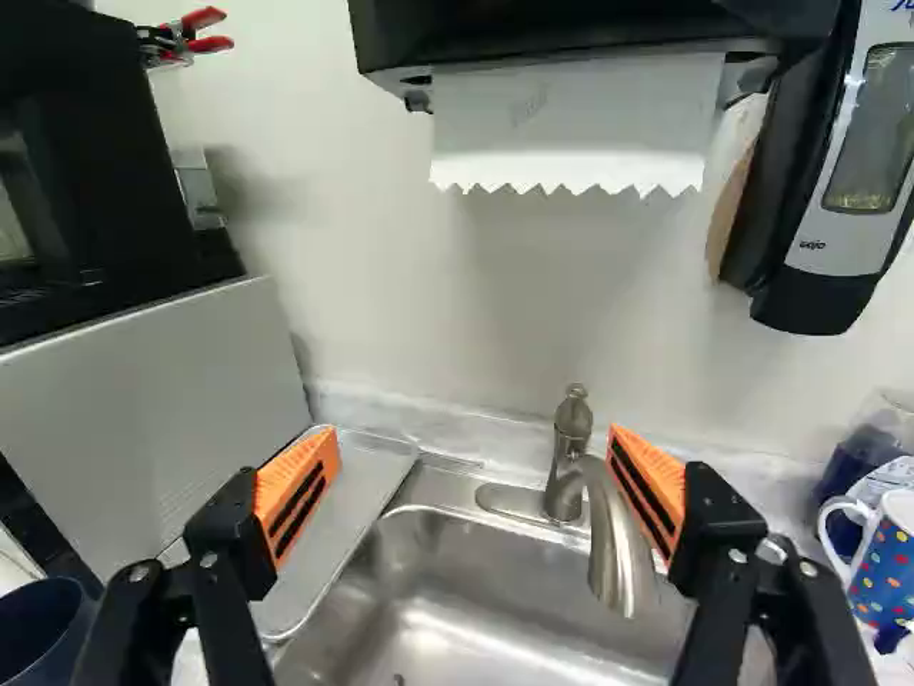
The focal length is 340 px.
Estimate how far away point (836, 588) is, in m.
0.093
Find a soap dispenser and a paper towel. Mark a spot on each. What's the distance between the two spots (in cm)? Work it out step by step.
Soap dispenser: pixel (831, 215), depth ≈ 29.0 cm
Paper towel: pixel (571, 120), depth ≈ 24.2 cm
Gap across the image ≈ 24.8 cm
Depth gap = 29.0 - 24.2 = 4.8 cm
Straight-line distance = √(gap across the image² + depth gap²) = √(24.8² + 4.8²) = 25.3 cm
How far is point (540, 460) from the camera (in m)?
0.588
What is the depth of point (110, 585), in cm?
9.5
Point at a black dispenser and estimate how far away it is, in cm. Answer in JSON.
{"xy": [571, 29], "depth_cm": 20.0}
